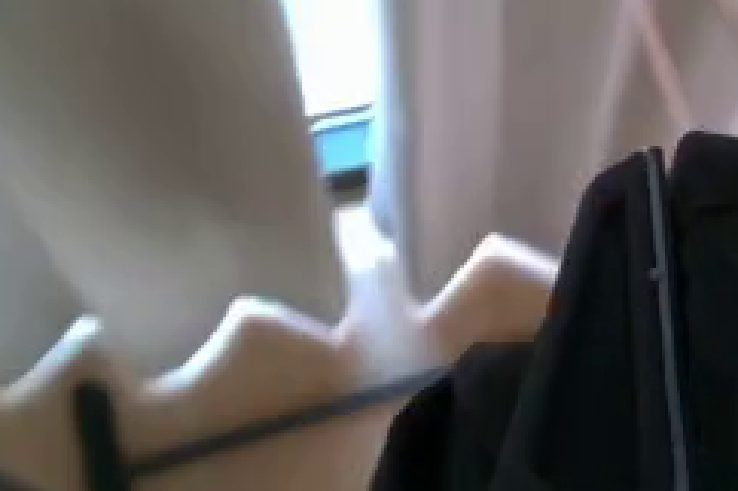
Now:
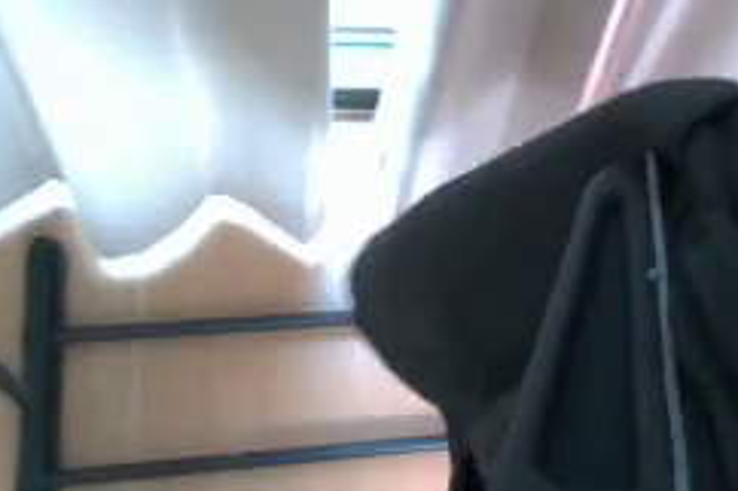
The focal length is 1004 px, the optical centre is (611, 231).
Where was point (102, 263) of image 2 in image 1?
[144, 389]
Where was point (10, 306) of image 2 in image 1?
[68, 453]
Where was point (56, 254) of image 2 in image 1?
[102, 394]
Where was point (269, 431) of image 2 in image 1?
out of view
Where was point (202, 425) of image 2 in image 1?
out of view
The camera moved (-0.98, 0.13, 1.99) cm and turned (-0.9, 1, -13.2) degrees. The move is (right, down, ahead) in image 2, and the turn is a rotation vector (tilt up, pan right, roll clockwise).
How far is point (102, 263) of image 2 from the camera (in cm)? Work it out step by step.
Match in image 1: (144, 389)
Lens distortion: small
With the camera's turn undone = (144, 389) rotated by (0.9, -1, 13.2) degrees = (101, 261)
Shift in y = 261 - 263 = -2 px, too small to triangulate
Depth by eye ≈ 120.8 cm
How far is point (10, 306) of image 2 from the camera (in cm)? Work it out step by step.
Match in image 1: (68, 453)
Lens distortion: small
With the camera's turn undone = (68, 453) rotated by (0.9, -1, 13.2) degrees = (12, 306)
Shift in x = 12 - 10 = 2 px, too small to triangulate
Depth by eye ≈ 116.3 cm
